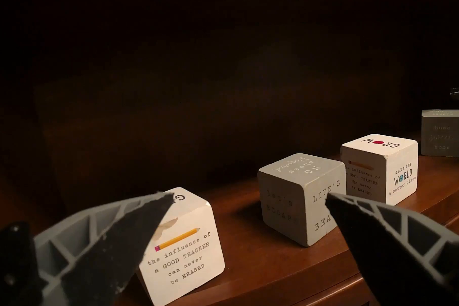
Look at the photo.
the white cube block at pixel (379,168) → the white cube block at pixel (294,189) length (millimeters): 119
